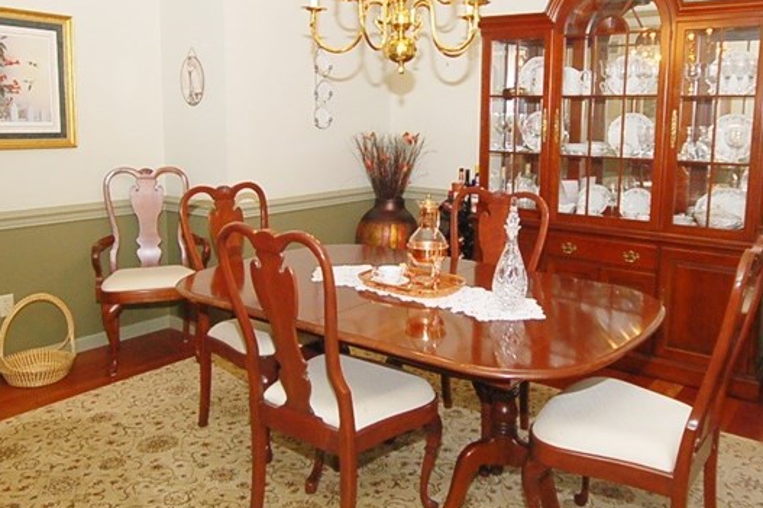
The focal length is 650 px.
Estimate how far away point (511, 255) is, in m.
2.218
